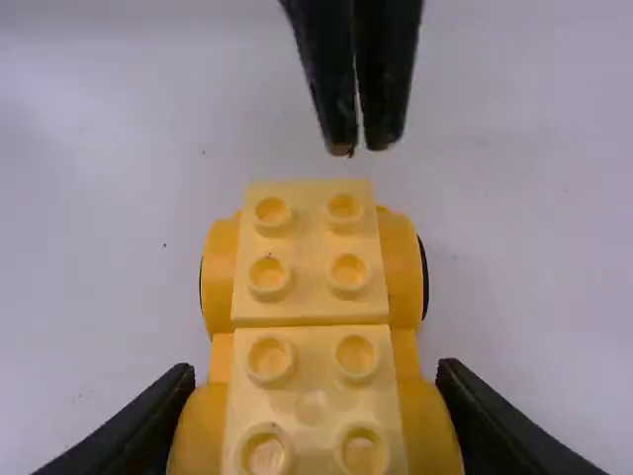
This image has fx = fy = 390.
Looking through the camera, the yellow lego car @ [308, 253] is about 3 inches away.
